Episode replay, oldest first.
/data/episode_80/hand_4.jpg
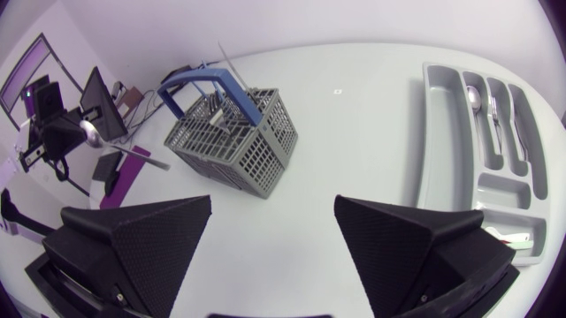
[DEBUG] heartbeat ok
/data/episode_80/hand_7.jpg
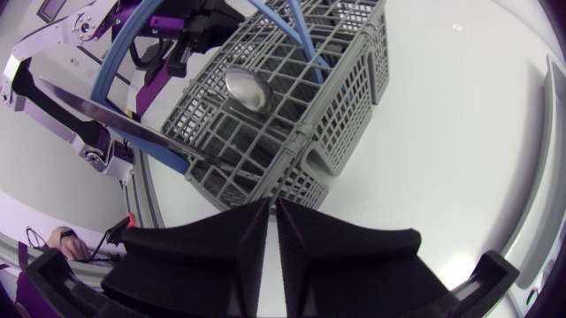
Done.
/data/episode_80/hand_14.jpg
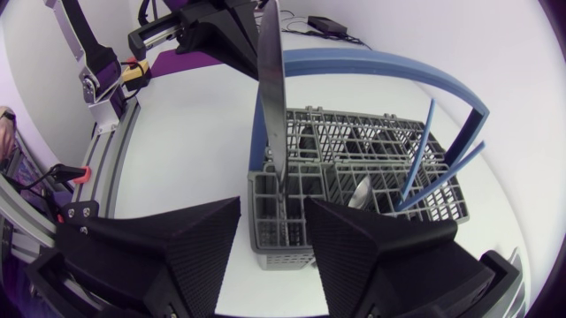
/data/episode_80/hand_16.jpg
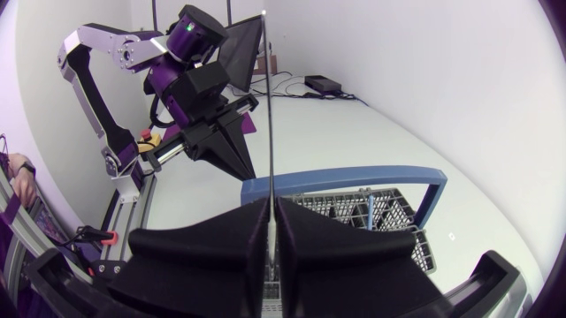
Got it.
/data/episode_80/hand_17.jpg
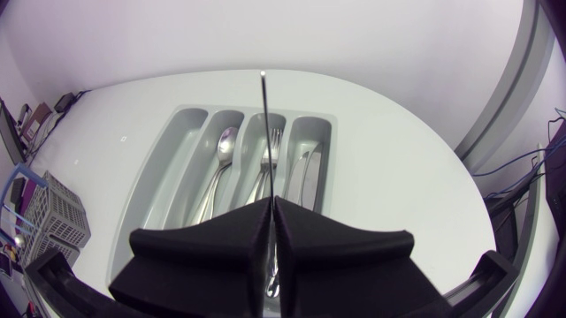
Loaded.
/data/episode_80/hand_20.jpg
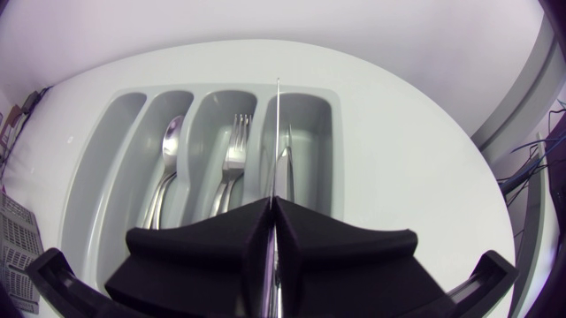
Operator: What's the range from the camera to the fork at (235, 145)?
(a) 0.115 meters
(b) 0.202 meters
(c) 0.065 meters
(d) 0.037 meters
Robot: (b)
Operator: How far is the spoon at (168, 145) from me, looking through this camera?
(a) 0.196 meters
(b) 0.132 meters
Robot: (a)
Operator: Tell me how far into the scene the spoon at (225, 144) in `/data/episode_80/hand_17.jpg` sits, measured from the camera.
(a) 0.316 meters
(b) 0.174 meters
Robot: (a)
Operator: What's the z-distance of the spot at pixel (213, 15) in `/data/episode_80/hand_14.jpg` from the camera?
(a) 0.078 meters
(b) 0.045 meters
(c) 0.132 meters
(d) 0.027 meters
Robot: (c)
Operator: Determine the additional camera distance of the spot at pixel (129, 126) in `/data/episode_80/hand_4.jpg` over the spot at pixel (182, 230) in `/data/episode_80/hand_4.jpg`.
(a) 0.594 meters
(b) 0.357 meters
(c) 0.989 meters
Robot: (c)
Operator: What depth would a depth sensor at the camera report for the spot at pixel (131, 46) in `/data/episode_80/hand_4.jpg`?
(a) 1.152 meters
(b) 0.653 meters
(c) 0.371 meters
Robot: (a)
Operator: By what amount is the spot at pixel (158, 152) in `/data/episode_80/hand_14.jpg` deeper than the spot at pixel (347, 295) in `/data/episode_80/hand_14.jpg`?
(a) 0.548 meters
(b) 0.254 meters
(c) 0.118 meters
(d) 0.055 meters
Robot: (b)
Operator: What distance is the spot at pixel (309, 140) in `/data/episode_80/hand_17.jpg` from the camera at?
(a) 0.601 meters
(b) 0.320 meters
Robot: (b)
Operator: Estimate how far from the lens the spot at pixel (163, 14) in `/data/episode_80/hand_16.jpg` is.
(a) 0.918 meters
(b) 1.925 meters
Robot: (b)
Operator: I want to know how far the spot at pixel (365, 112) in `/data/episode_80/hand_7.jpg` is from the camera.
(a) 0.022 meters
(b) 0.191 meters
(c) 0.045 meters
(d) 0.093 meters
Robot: (b)
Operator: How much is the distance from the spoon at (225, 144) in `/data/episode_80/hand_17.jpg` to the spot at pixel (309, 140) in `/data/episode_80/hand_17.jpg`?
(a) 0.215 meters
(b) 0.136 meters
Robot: (b)
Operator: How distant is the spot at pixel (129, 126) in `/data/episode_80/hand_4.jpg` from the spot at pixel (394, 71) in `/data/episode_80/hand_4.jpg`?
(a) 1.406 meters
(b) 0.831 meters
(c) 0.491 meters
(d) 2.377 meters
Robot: (a)
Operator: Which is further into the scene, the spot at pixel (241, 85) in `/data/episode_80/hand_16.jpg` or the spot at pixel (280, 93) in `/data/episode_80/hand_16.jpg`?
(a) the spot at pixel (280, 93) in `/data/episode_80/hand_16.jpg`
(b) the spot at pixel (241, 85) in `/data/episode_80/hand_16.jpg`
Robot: (a)
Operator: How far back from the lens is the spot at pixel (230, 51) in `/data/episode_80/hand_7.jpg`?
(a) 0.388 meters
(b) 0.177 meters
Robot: (b)
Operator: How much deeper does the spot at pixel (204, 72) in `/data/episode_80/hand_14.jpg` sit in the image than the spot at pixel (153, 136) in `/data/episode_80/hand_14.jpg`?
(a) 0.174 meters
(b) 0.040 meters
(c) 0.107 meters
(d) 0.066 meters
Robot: (a)
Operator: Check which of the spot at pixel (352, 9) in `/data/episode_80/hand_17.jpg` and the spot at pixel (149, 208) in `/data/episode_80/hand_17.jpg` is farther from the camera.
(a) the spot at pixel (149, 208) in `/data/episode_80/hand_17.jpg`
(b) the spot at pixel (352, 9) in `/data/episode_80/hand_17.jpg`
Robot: (b)
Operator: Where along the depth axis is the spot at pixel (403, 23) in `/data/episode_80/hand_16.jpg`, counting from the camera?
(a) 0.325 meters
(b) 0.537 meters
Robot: (b)
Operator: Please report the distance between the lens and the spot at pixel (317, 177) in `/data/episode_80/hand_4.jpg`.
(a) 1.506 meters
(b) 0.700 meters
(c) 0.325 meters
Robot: (c)
